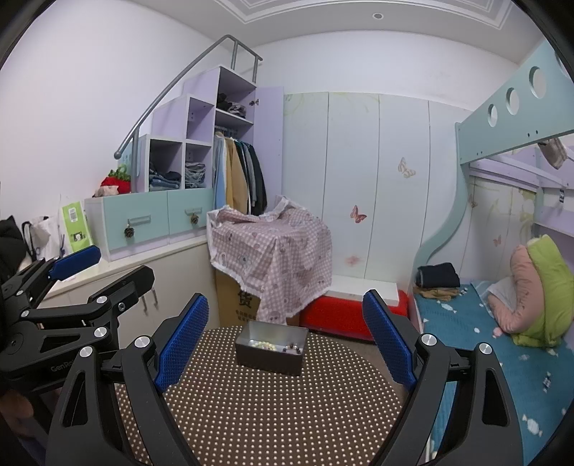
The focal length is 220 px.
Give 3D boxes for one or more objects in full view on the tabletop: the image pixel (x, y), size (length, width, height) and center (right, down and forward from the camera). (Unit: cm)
- gray storage box: [289, 362], [15.0, 10.2, 6.4], [-3.4, 25.6, 44.5] cm

